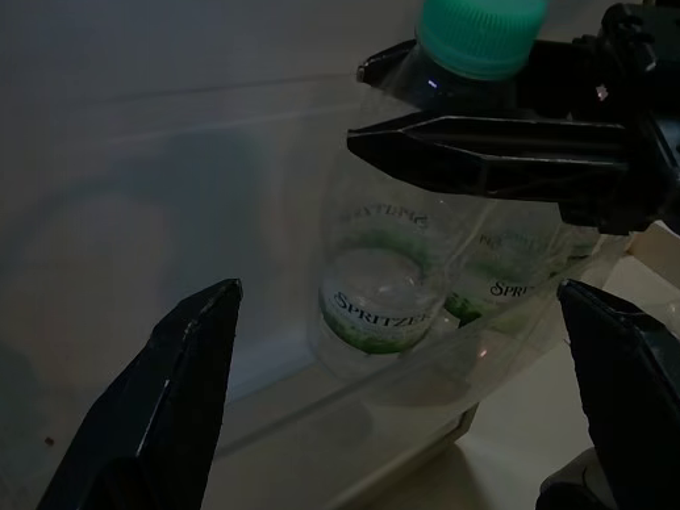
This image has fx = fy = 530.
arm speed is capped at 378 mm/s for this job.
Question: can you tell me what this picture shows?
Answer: a black gripper is at the neck of a clear green-capped spritzer bottle standing in a see-through shelf or bin, with another similar bottle next to it, in dim light.

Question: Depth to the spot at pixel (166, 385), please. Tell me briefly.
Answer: The distance between the lens and the spot at pixel (166, 385) is 76 mm.

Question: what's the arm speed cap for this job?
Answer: 378 mm/s

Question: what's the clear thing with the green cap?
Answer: a plastic bottle

